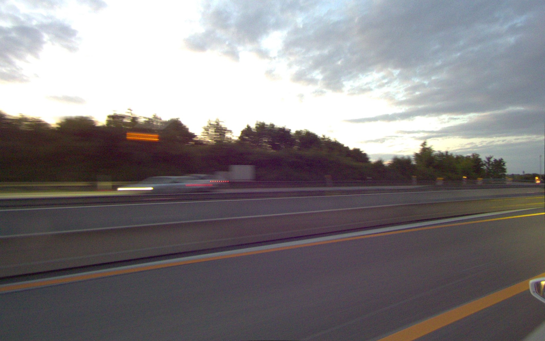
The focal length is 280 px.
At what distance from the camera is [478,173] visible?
7110 centimetres

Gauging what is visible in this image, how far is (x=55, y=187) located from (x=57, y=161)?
3112 millimetres

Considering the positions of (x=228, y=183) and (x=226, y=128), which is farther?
(x=226, y=128)

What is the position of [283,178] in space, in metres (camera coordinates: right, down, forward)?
(1.13, 0.80, 36.48)

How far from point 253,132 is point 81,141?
103 ft

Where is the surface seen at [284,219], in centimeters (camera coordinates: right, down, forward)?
(22, 100, 627)

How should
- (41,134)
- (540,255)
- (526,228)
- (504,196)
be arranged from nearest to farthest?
(540,255) → (526,228) → (504,196) → (41,134)

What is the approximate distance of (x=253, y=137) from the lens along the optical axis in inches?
2175

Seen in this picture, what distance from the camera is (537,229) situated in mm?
7780

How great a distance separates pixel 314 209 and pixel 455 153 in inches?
3437

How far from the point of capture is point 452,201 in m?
10.2

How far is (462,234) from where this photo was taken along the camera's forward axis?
706 cm

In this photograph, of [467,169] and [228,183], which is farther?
[467,169]

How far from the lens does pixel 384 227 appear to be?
25.2 ft

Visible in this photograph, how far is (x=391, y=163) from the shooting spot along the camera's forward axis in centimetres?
5207

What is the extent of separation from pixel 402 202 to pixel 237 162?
1091 inches

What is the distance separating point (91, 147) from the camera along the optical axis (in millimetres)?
26886

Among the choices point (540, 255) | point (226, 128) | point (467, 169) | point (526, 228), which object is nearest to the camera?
point (540, 255)

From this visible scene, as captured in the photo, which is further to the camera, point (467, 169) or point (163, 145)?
point (467, 169)

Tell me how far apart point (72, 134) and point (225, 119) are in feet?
94.3

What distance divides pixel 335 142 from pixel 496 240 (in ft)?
205

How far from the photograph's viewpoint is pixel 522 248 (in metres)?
5.74

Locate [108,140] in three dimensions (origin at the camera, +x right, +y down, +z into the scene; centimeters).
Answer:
(-1638, -304, 2758)
